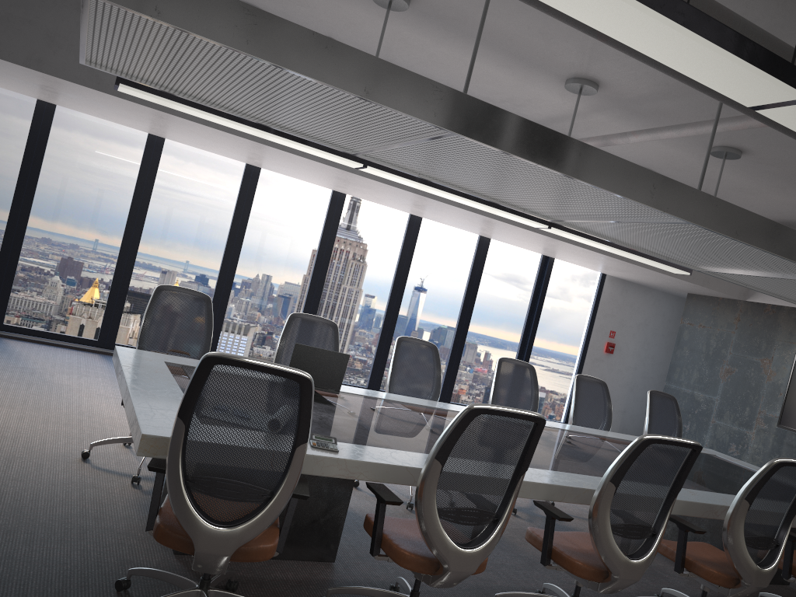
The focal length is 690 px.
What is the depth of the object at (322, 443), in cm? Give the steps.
Edge pixels: (310, 439), (337, 445)
Physical size ≈ 12.5 cm
Apparent size = √((337 - 310)² + (445 - 439)²) = 28 px
Distance from the camera = focal length × physical size / apparent size = 690 × 12.5 / 28 = 308.0 cm
